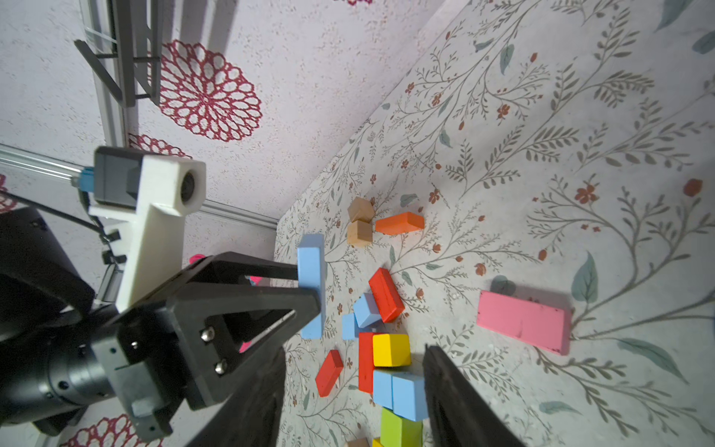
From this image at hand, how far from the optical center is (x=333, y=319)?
428 mm

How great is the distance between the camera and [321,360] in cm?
43.1

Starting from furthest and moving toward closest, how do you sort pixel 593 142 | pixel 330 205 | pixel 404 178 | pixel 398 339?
pixel 330 205
pixel 404 178
pixel 398 339
pixel 593 142

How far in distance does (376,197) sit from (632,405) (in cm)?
32.1

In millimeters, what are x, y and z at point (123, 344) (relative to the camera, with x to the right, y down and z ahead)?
(-110, 55, 118)

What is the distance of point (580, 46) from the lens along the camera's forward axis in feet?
0.70

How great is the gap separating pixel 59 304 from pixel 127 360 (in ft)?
0.25

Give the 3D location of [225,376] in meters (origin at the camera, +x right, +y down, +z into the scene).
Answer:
(-0.072, 0.082, 0.139)

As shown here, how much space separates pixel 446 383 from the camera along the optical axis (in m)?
0.07

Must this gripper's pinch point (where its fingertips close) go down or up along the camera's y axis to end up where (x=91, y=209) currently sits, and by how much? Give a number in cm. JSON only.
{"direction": "up", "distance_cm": 5.6}

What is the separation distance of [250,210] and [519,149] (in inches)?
30.80

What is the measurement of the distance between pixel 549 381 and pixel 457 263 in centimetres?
10.9

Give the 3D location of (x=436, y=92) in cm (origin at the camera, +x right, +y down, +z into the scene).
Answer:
(11.4, -16.5, 35.0)

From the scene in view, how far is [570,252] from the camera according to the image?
0.612ft

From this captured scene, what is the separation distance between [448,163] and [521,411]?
0.23 meters

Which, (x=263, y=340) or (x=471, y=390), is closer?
(x=471, y=390)

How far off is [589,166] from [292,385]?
55.1cm

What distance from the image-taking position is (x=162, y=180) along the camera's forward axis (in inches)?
5.37

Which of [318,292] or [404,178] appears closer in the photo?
[318,292]

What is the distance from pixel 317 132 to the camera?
574mm

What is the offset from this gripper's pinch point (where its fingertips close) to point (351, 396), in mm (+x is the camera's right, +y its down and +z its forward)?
(-5, 179, 251)

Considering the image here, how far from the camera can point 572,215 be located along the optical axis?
0.19 meters

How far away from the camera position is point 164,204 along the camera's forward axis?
13.8 cm

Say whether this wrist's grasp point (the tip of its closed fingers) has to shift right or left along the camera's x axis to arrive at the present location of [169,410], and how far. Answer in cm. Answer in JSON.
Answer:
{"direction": "left", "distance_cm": 9.8}

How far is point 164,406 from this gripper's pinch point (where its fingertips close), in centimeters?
10.6

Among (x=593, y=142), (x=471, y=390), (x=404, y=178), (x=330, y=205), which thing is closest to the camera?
(x=471, y=390)
